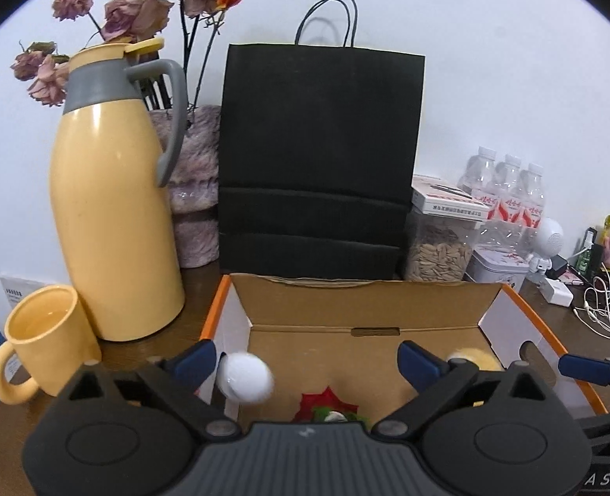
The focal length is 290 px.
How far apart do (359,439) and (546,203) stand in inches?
25.98

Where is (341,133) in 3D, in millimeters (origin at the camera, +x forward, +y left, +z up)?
(338, -45, 142)

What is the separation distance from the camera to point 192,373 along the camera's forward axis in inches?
4.39

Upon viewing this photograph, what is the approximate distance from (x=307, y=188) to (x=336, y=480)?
0.35 meters

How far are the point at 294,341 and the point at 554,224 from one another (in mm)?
548

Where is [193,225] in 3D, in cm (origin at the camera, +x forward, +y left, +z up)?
(40.2, 16.2, 3.4)

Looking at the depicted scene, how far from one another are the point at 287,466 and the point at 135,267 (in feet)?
0.88

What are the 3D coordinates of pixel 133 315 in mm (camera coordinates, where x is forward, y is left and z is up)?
(262, 182, -67)

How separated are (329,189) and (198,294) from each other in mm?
220

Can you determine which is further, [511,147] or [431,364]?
[511,147]

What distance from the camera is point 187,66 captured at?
0.28m

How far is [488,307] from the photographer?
31.1 cm

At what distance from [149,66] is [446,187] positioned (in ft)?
1.32

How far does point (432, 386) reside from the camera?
0.245 feet

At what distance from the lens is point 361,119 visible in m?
0.33

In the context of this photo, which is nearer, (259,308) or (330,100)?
(259,308)

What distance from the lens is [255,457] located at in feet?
0.15

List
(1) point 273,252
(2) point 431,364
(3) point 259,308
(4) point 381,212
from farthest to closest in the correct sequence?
(1) point 273,252 > (4) point 381,212 > (3) point 259,308 > (2) point 431,364

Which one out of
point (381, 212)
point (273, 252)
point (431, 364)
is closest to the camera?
point (431, 364)

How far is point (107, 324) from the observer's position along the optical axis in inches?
9.90

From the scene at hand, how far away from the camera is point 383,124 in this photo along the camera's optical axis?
32.5 centimetres

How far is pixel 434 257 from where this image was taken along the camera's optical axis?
0.39 metres
